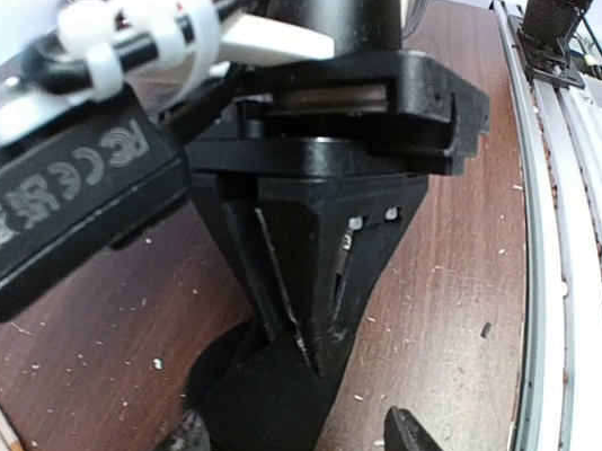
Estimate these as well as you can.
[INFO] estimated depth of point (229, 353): 15.3 centimeters
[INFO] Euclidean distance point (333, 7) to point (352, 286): 8.7 centimeters
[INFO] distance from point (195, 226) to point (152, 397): 9.5 centimeters
